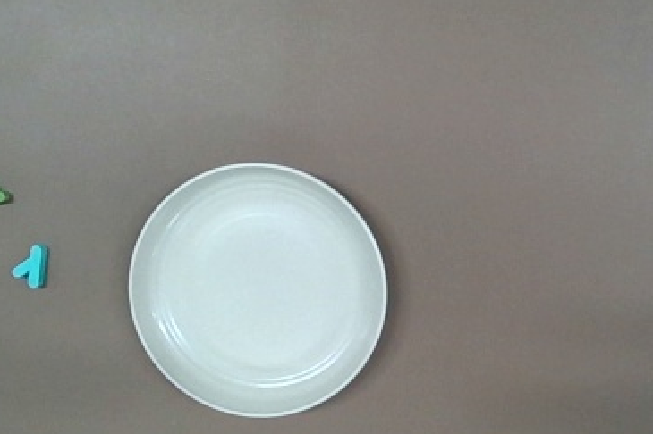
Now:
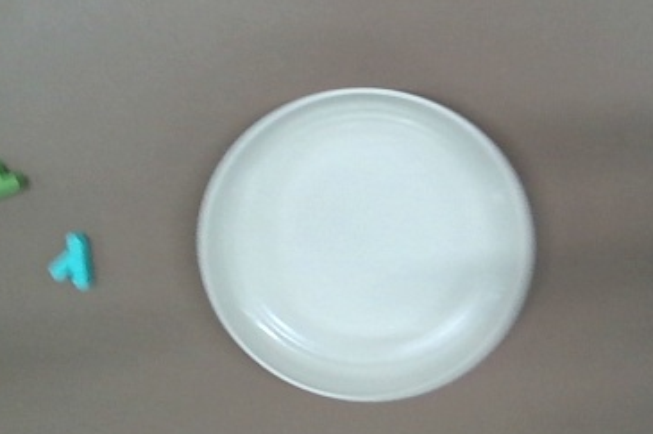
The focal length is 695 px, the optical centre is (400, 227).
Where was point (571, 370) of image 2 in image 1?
[415, 421]
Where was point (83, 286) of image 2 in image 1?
[36, 287]
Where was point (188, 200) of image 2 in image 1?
[131, 232]
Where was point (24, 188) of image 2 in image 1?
[7, 203]
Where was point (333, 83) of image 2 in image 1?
[256, 160]
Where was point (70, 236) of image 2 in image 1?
[35, 246]
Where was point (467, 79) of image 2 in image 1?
[357, 172]
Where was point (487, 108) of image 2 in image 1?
[369, 196]
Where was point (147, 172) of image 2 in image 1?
[104, 205]
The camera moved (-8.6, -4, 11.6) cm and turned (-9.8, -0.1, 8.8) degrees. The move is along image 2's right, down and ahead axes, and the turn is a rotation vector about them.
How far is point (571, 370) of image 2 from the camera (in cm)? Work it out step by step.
In image 1: (415, 421)
Lens distortion: small
Corrected for the turn = (415, 421) rotated by (9.8, 0.1, -8.8) degrees = (435, 294)
Disparity in x = 435 - 571 = -136 px
Pixels from centre = 435 - 400 = 35 px
Depth = (focal length × move right - pixels from centre × move ahead) / disparity = (695 × (-8.6) - 35 × 11.6) / (-136) = (-5977 - 406) / (-136) = -6383 / (-136) = 46.9 cm
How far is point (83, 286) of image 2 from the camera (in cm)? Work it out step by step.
In image 1: (36, 287)
Lens distortion: small
Corrected for the turn = (36, 287) rotated by (9.8, 0.1, -8.8) degrees = (44, 223)
Disparity in y = 223 - 286 = -63 px
Pixels from centre = 223 - 227 = -4 px
Depth = (focal length × move down - pixels from centre × move ahead) / disparity = (695 × (-4) - (-4) × 11.6) / (-63) = (-2780 - (-46.4)) / (-63) = -2733.6 / (-63) = 43.4 cm
